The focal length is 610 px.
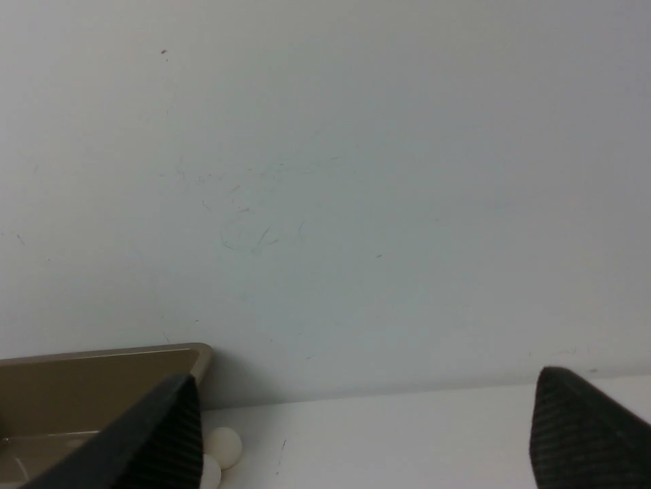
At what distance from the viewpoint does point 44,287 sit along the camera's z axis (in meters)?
0.71

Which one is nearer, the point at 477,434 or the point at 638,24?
the point at 638,24

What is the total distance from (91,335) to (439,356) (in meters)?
0.40

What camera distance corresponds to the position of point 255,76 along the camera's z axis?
0.60 meters

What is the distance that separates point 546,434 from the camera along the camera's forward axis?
0.353 ft

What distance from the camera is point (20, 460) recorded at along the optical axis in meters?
0.70

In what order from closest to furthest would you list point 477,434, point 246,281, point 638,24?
point 638,24, point 477,434, point 246,281

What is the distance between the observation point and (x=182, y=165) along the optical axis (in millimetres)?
637

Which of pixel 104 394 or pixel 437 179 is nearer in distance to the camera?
pixel 437 179

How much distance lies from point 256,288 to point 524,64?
1.162ft

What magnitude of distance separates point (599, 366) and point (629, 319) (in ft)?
0.21

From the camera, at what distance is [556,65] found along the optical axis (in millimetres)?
562

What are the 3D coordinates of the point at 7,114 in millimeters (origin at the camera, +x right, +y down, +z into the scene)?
(-320, -131, 636)

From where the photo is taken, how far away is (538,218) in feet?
2.02

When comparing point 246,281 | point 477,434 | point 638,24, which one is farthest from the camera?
point 246,281

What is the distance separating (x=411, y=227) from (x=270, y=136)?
0.17 meters

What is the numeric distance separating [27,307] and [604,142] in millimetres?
645

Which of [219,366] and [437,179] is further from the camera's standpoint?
[219,366]

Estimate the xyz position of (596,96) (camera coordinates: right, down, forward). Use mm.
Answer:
(251, -137, 568)

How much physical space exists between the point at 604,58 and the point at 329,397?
0.46 m

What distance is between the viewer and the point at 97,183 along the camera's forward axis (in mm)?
654

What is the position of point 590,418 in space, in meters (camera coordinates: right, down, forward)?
(0.041, 0.027, 0.093)

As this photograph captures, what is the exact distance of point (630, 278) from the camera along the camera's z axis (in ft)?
2.06
